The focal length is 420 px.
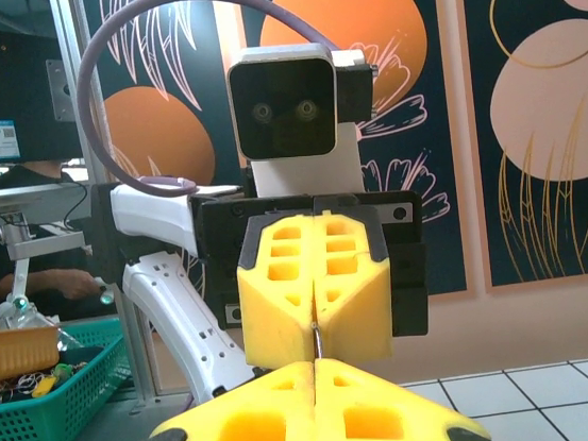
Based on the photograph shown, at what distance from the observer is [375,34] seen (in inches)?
26.28

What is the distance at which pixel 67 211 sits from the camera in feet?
2.718

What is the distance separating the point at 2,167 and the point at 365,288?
0.871 meters

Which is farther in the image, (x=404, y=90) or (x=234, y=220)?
(x=404, y=90)

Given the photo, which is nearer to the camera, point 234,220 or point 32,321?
point 234,220

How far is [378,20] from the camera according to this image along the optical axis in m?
0.665

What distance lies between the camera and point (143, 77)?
2.303 feet

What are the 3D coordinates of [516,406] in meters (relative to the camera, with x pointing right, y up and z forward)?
(0.297, -0.248, 0.543)

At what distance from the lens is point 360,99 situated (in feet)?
0.575

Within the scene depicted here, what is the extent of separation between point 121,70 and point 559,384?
0.827 m

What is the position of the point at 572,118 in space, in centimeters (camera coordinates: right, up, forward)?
(45.1, 16.5, 66.5)

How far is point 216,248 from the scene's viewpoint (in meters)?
0.190

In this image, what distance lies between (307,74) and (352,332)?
3.99 inches

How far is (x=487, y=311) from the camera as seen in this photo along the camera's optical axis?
2.310ft

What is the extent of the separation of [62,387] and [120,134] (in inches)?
15.83

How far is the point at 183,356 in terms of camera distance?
0.427m

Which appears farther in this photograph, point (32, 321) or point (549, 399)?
point (32, 321)

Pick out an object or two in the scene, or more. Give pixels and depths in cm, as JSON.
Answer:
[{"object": "green basket", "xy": [39, 390], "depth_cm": 59.5}]
